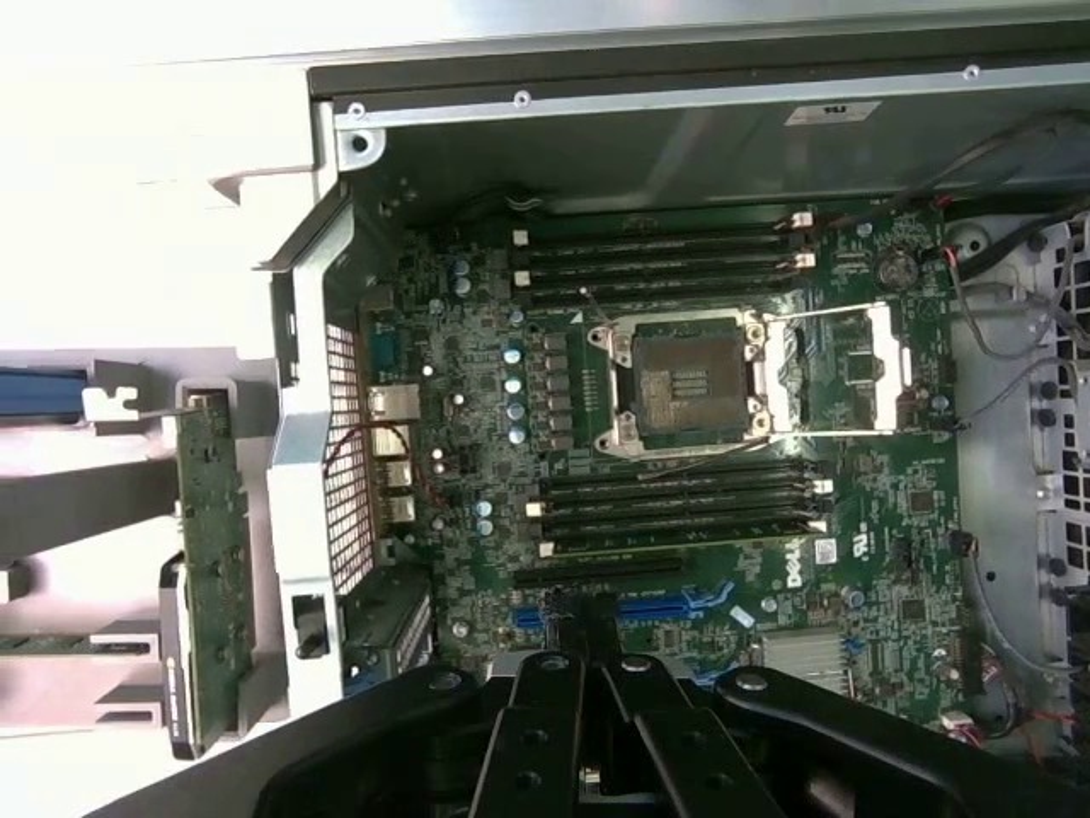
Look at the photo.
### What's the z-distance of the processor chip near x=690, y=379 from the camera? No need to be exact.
35 centimeters, roughly.

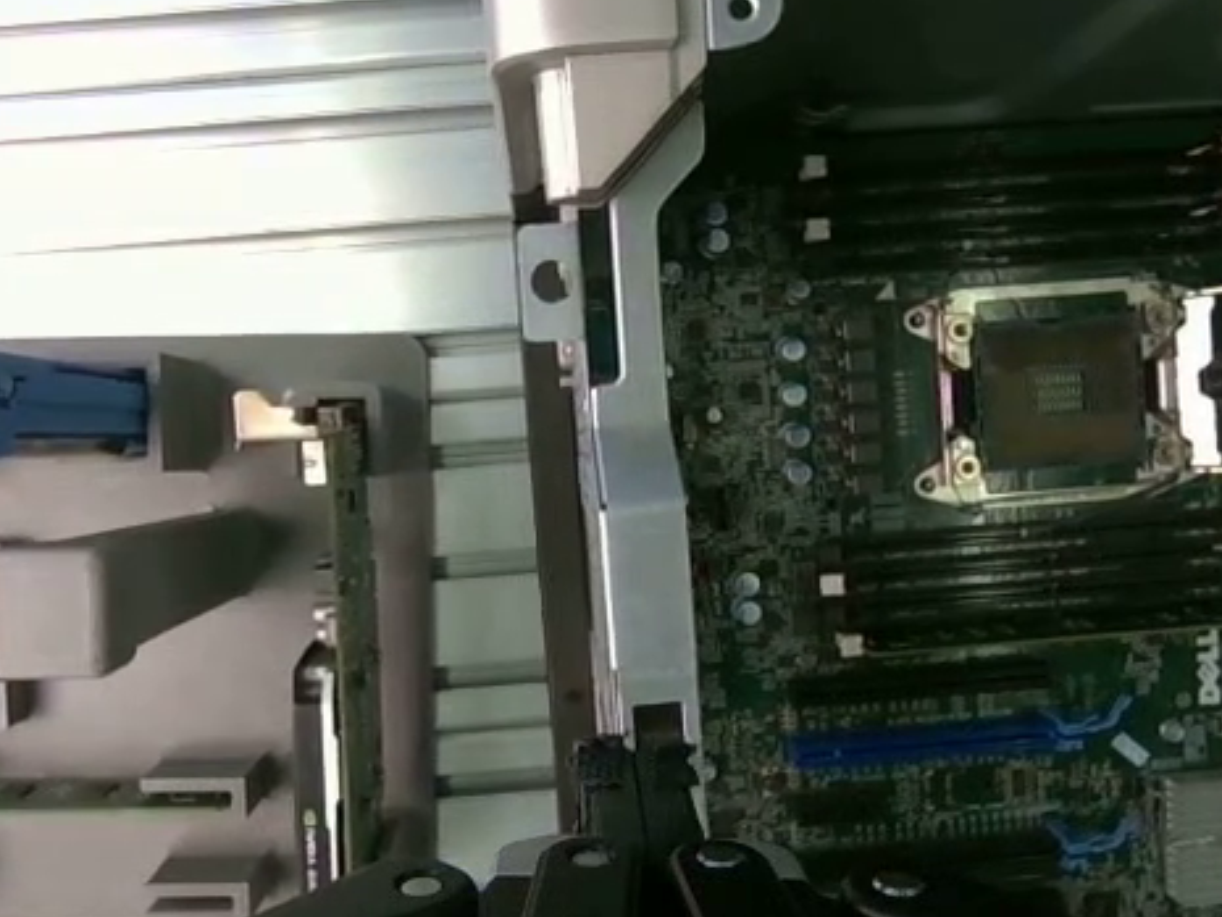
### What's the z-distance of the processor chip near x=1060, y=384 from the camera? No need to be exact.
35 centimeters, roughly.

